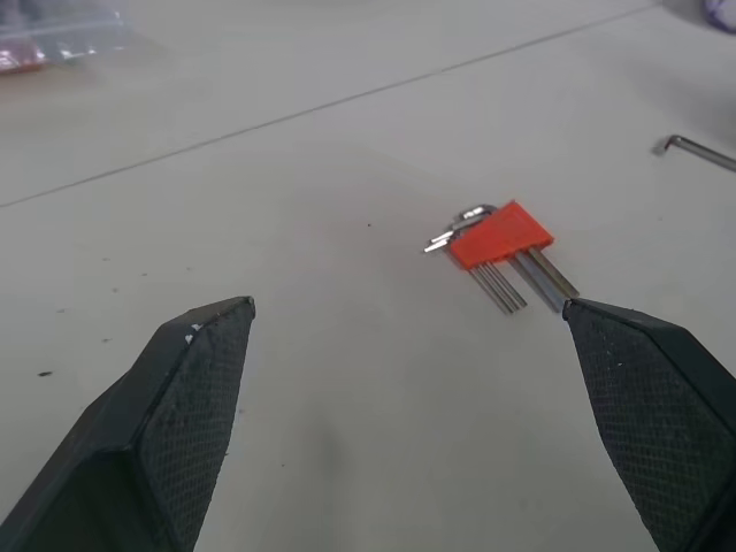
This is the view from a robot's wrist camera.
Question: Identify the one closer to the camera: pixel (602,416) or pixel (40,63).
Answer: Pixel (602,416)

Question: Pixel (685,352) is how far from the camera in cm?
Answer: ~6.9 cm

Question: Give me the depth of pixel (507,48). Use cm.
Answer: ~36.8 cm

